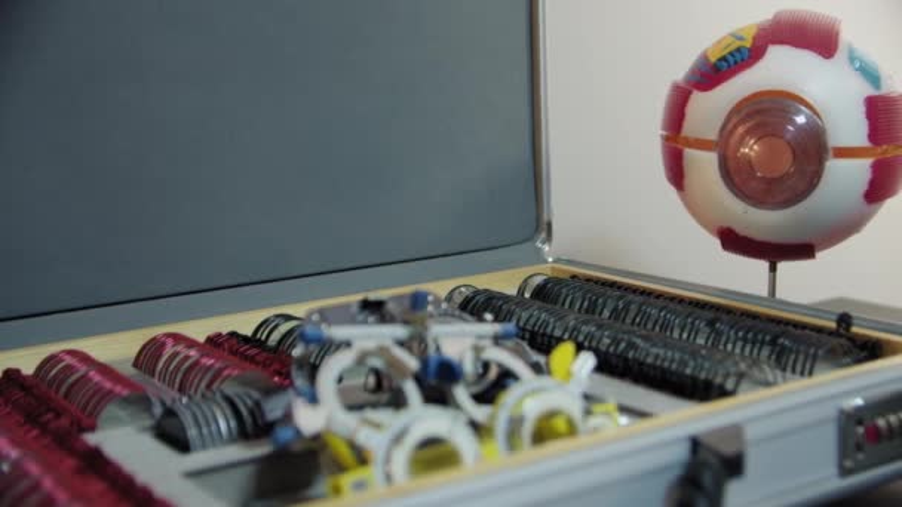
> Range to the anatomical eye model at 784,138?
85.7 cm.
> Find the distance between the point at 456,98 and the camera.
106.5 cm.
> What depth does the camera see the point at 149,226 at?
92.6 cm.
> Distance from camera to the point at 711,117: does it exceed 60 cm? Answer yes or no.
Yes.
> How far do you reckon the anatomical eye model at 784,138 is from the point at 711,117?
5.0 cm.
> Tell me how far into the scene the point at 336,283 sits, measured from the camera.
101.4 cm.
